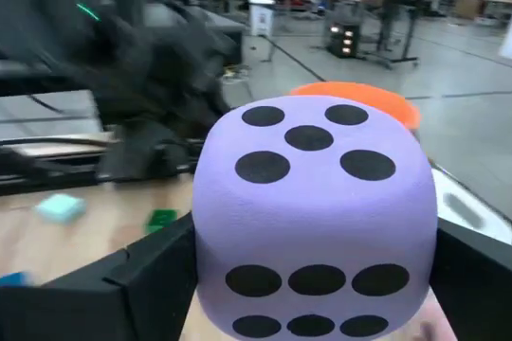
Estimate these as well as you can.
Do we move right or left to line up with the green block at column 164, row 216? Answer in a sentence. To bring the tool in line with the green block at column 164, row 216, nudge it left.
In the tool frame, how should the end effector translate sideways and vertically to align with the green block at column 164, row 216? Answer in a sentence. Aligning the claw with the green block at column 164, row 216 in the gripper's own frame takes 0.159 m left and 0.131 m down.
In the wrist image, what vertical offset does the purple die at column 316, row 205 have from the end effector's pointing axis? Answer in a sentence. In the eye-in-hand camera, the up/down gap between the gripper's aim and the purple die at column 316, row 205 is 0.019 m up.
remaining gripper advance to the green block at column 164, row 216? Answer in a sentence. The along-axis distance from the fingertips to the green block at column 164, row 216 works out to 0.243 m.
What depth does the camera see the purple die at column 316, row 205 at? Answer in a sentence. From the look of it, the purple die at column 316, row 205 is 0.080 m from the camera.
